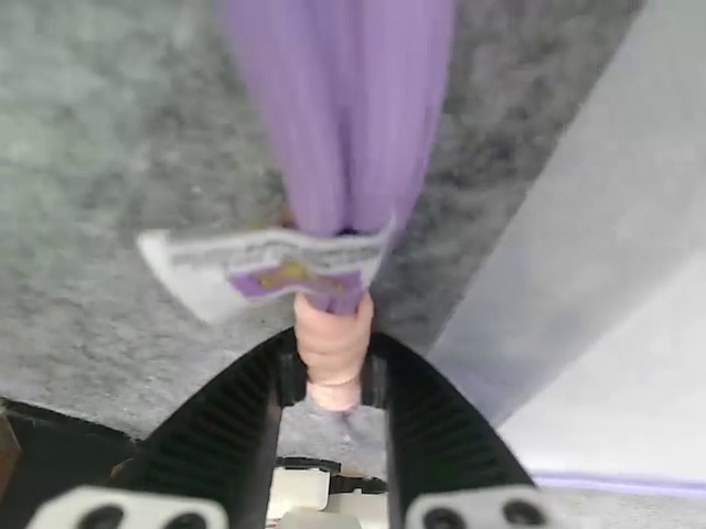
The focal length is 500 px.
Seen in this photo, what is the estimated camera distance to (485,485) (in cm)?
8.1

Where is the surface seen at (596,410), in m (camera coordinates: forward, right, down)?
(0.157, 0.073, 0.046)

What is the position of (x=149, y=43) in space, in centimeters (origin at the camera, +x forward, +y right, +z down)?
(6.4, -2.7, -2.8)

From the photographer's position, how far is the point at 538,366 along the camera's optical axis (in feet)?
0.432

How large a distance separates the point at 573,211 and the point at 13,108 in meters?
0.089

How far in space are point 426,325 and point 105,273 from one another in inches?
2.81

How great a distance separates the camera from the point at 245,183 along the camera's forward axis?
0.273 ft

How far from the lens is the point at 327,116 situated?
0.065m

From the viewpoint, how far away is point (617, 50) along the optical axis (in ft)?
0.203

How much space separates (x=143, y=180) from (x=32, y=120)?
1.7 cm

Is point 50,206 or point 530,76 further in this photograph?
point 50,206

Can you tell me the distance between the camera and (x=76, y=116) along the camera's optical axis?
73mm

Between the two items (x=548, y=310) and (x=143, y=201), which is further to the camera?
(x=548, y=310)

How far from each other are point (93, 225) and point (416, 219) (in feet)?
0.197

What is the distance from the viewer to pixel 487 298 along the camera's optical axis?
107 millimetres

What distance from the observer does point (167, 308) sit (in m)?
0.117

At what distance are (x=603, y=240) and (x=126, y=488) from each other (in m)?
0.090

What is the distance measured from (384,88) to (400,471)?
0.063m

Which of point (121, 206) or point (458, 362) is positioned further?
point (458, 362)

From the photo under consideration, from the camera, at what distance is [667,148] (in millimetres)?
74

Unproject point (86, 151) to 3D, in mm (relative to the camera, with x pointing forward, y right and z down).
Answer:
(79, -44, -18)

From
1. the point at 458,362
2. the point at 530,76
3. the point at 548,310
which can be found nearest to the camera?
the point at 530,76

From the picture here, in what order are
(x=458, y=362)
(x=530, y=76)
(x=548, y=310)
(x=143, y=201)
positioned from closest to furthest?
(x=530, y=76)
(x=143, y=201)
(x=548, y=310)
(x=458, y=362)
